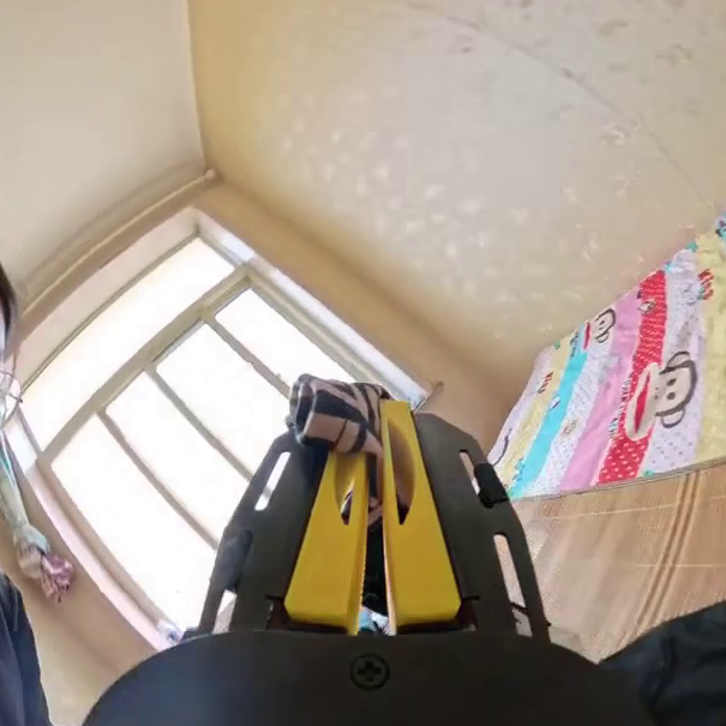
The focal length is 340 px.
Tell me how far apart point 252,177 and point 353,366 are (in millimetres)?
1458

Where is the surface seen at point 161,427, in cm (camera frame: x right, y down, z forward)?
(-117.4, 34.4, 172.4)

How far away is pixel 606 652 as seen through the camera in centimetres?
24.1

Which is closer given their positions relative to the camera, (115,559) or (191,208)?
(115,559)

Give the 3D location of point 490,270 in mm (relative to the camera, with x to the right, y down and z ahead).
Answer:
(553, -416, 1401)

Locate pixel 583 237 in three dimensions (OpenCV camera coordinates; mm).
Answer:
(762, -464, 995)

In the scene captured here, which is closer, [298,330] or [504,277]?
[504,277]

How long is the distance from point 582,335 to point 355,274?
1.346 metres

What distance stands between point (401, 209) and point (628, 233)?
3.196 ft

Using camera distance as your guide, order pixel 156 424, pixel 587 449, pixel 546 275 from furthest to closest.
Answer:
pixel 156 424 > pixel 546 275 > pixel 587 449

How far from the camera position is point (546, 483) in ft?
2.309

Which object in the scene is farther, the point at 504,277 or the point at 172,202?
the point at 172,202

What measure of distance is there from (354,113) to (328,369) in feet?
4.554

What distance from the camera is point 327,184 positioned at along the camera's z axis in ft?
5.560

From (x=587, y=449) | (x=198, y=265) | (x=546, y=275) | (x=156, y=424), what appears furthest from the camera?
(x=198, y=265)

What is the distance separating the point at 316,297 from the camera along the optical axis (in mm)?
1965

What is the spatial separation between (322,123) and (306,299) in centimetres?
99.9

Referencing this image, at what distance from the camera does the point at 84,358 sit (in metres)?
1.826

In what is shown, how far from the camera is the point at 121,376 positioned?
1799mm

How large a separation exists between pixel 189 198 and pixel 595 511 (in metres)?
2.832

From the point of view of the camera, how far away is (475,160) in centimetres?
109.1

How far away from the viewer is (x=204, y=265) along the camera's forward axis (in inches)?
90.09

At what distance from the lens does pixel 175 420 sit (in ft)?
5.767
